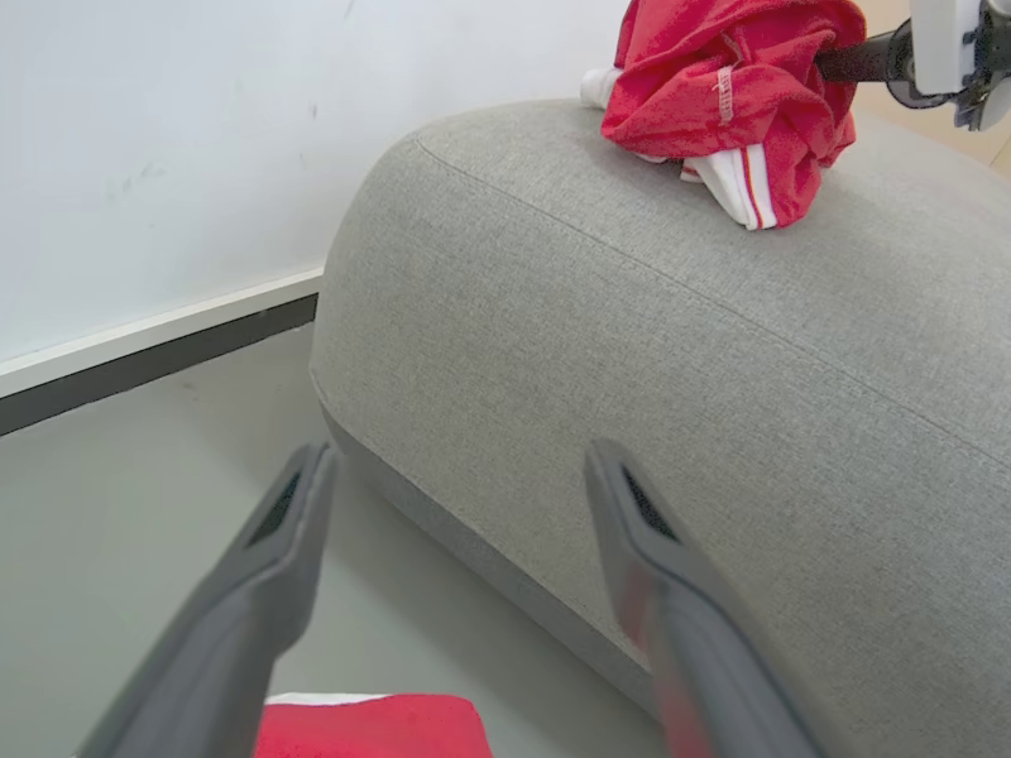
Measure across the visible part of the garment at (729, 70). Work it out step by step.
True span ~ 16.7 cm
Endpoints: (629, 6), (847, 145)
Apparent span = sqrt((847 - 629)**2 + (145 - 6)**2) = 259 px
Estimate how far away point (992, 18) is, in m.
0.265
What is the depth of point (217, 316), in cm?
65.3
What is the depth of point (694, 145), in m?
0.342
